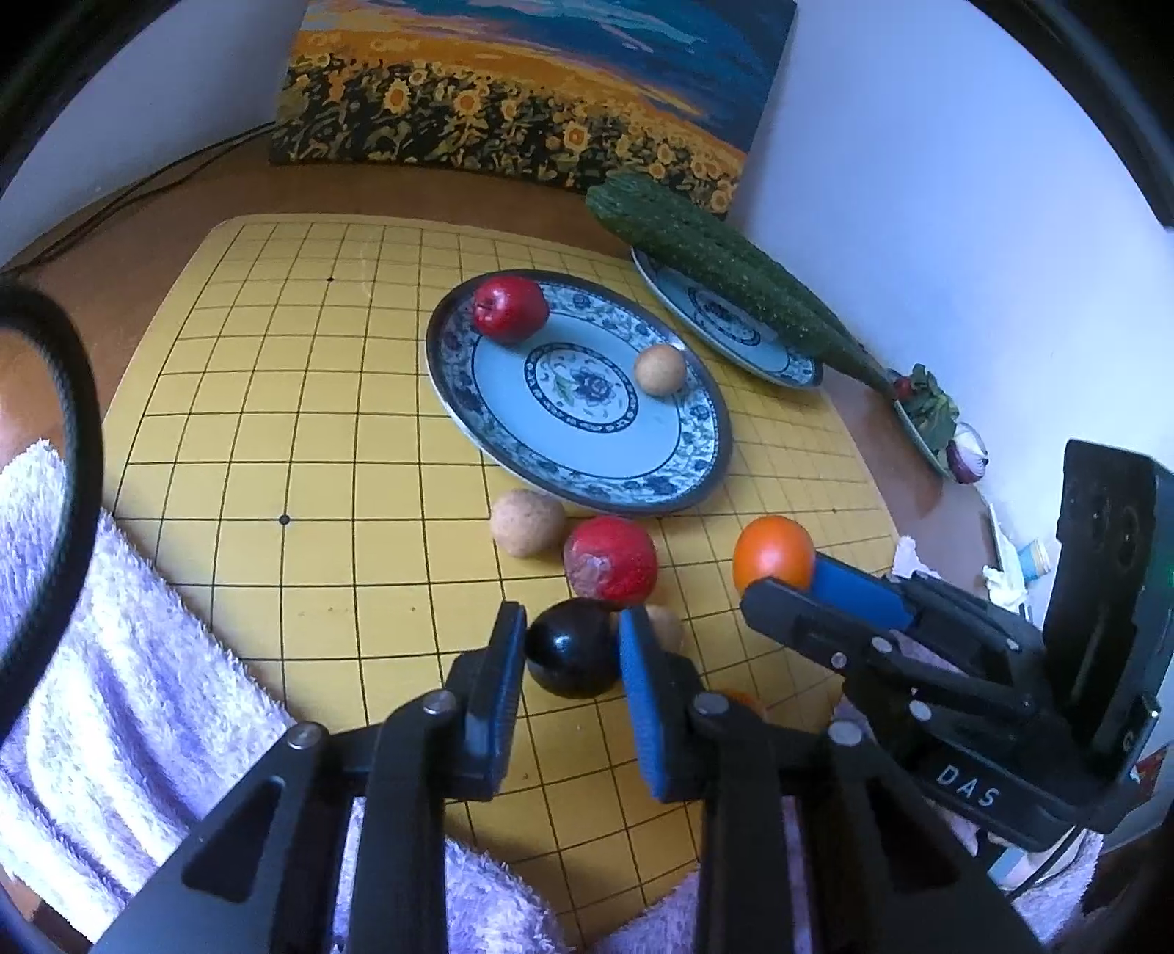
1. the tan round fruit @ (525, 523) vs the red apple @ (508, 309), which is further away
red apple
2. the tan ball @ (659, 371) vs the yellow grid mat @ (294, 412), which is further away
tan ball
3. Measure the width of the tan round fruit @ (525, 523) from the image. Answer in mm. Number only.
23
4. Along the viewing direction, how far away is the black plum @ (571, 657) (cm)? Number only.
11.5
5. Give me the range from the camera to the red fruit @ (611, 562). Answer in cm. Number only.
13.4
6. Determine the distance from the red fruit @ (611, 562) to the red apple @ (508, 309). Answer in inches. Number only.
4.5
